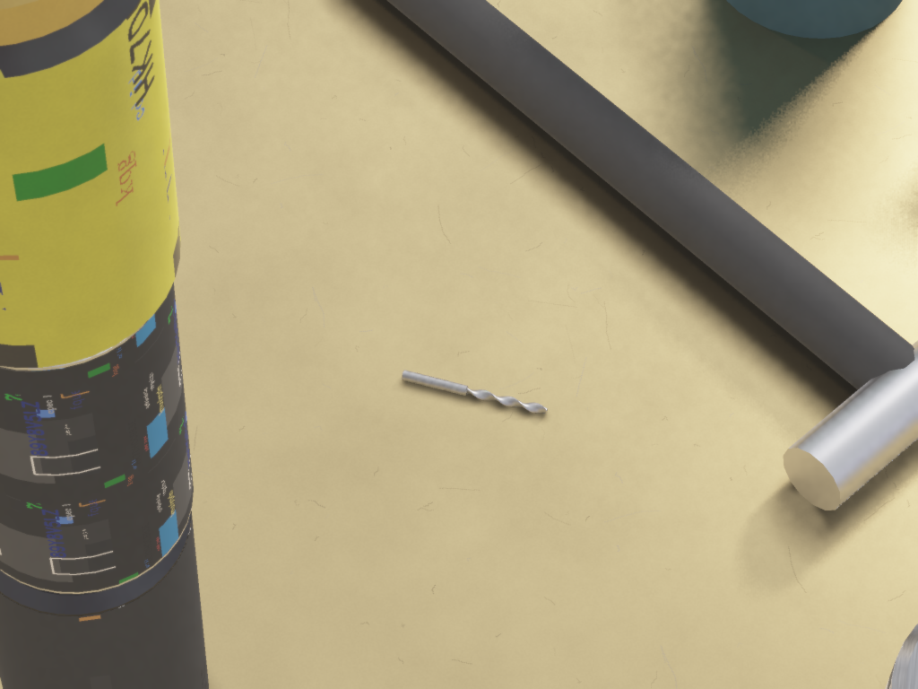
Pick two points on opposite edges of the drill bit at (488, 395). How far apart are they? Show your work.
True span ≈ 5.4 cm
Edges: (402, 374), (547, 410)
Span in pixels = √((547 − 402)² + (410 − 374)²) = 149 px
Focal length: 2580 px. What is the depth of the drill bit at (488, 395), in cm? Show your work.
Distance = focal length × true span ÷ span in pixels = 2580 × 5.4 ÷ 149 = 93.5 cm
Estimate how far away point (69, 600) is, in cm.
74.2
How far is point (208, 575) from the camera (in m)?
0.887
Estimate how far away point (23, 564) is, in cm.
72.9
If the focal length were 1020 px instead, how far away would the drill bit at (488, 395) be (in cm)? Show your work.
Distance = focal length × true span ÷ span in pixels = 1020 × 5.4 ÷ 149 = 37.0 cm
